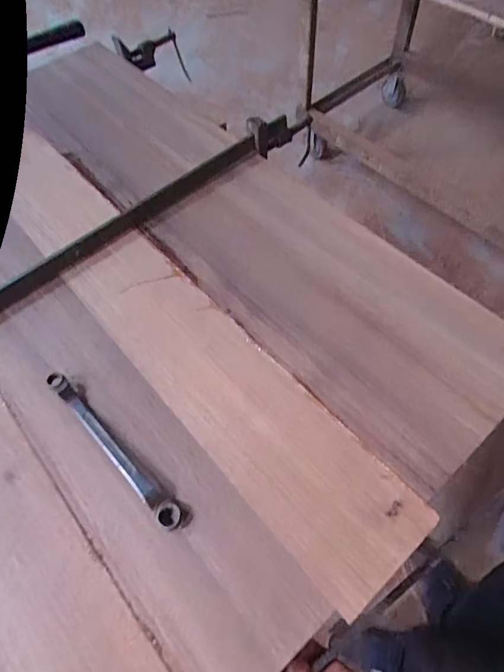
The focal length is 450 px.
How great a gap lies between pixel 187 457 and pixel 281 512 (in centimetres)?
9.9

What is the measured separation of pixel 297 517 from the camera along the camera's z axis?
38.3 cm

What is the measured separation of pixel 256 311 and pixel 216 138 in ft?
0.981

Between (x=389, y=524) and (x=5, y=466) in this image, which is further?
(x=5, y=466)

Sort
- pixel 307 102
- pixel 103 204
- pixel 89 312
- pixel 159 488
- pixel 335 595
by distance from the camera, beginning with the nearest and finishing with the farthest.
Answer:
pixel 335 595 → pixel 159 488 → pixel 89 312 → pixel 103 204 → pixel 307 102

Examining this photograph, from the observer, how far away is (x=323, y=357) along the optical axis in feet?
1.499

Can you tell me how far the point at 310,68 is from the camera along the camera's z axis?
4.599 ft

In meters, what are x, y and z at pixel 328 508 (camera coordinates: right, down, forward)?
(0.066, 0.147, 0.384)

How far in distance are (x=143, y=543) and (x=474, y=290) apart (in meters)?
1.398

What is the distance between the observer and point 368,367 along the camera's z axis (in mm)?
453

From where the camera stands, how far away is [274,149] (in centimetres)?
64.5

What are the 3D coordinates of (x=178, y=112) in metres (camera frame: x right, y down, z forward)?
(-0.112, -0.340, 0.682)

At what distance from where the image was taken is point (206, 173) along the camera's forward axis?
58.3cm

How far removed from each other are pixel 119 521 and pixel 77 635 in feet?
0.282

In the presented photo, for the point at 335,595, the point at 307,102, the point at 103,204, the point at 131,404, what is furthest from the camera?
the point at 307,102

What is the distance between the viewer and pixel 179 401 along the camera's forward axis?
0.446 m

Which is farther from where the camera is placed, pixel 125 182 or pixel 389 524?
pixel 125 182

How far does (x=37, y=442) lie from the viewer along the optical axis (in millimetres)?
433

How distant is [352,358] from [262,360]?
92 mm

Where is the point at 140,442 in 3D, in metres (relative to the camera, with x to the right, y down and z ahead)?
(-0.106, 0.101, 0.427)

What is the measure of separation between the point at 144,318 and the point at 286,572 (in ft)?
0.951

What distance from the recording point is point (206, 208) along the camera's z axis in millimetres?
571

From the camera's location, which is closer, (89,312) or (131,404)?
(131,404)
